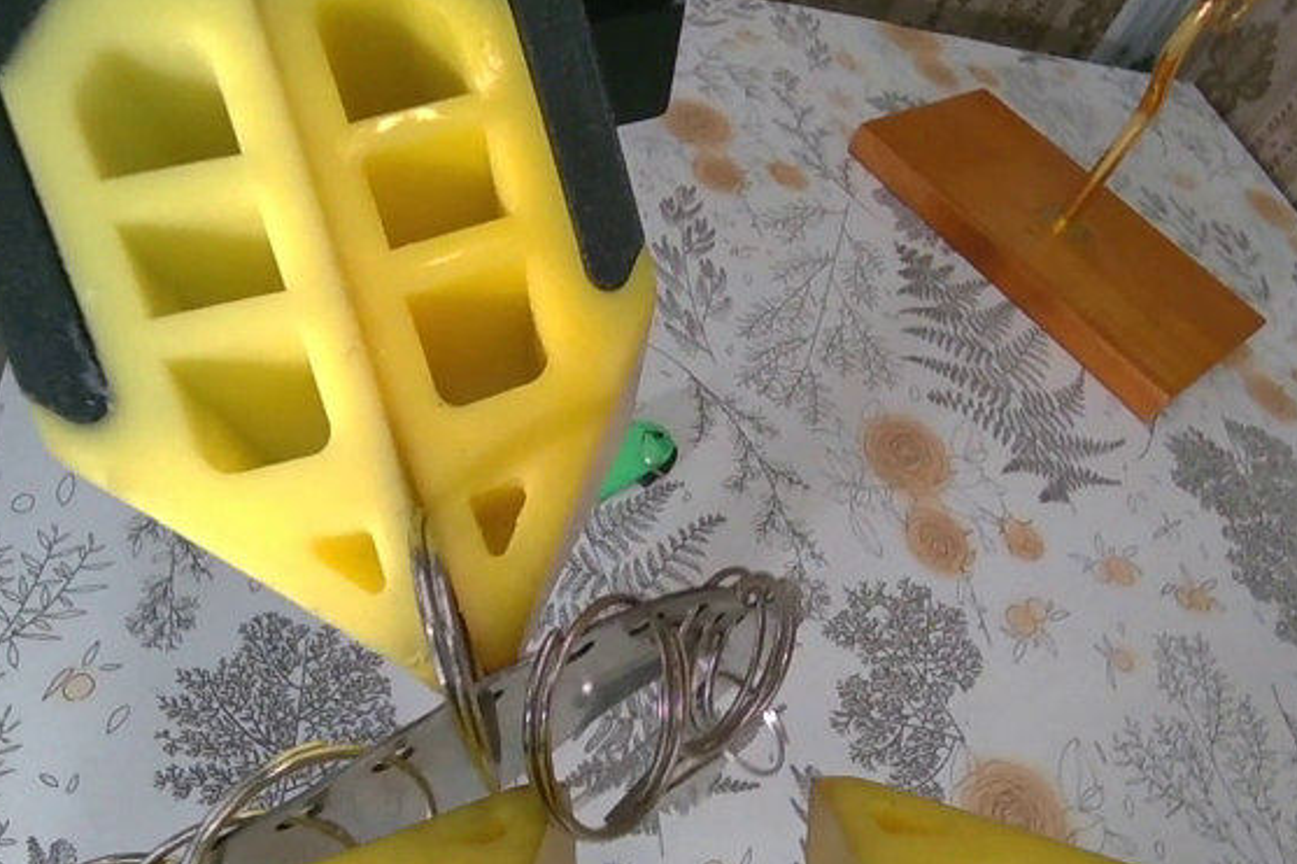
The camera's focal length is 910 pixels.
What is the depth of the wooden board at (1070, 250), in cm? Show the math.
Actual span ≈ 20.8 cm
Edges: (915, 109), (1205, 372)
Span in pixels = sqrt((1205 - 915)^2 + (372 - 109)^2) = 391 px
Distance from the camera = focal length * actual span / span in pixels = 910 * 20.8 / 391 = 48.4 cm
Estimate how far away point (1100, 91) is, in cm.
63.2
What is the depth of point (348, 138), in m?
0.073
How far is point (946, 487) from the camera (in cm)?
37.0
